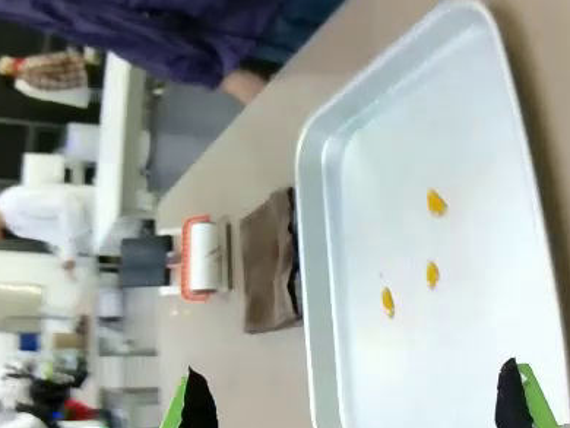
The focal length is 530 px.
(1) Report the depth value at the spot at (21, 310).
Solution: I'd estimate 549 cm.
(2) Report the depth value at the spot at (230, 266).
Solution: I'd estimate 81 cm.
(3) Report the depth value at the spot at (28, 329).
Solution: I'd estimate 547 cm.
